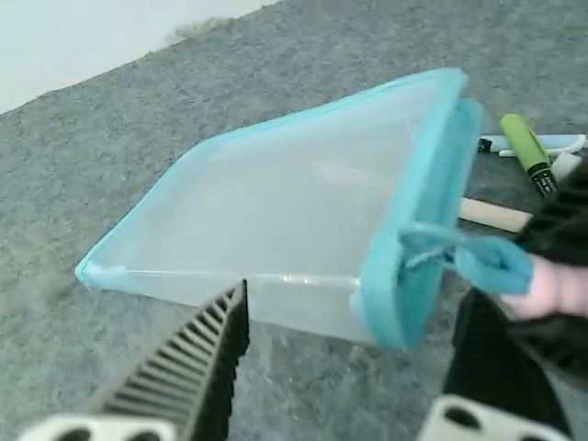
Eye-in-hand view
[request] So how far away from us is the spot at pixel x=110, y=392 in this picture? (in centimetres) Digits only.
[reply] 8.0
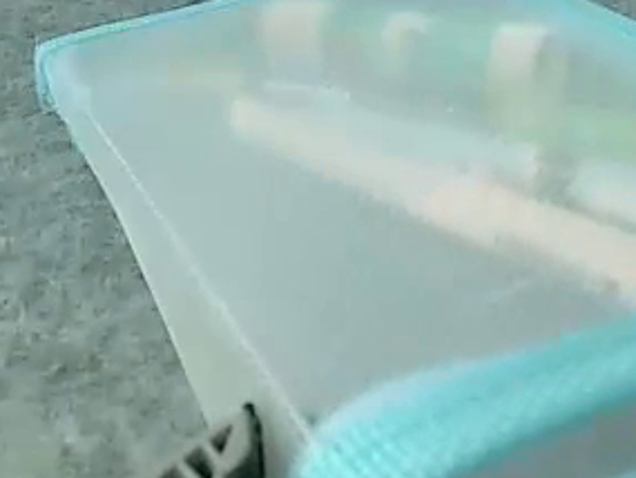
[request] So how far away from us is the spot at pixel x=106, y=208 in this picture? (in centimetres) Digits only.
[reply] 25.8
